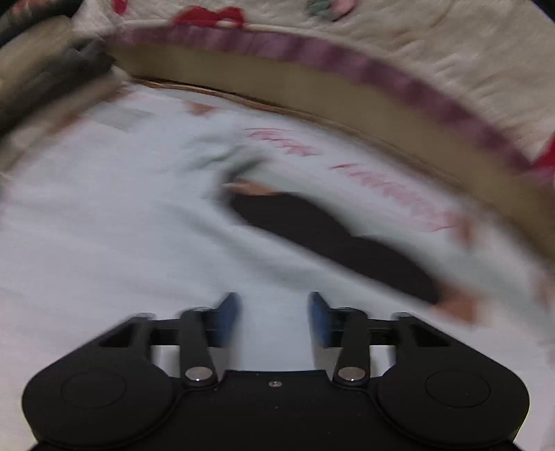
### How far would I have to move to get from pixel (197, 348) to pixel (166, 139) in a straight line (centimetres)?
Roughly 30.4 centimetres in a straight line.

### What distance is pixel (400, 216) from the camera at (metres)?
Roughly 0.250 metres.

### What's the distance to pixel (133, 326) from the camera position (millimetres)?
Maybe 78 millimetres.

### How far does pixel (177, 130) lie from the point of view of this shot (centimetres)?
Around 31.4 centimetres.

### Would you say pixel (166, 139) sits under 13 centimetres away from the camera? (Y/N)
N

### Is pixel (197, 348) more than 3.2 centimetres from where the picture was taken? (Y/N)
Y

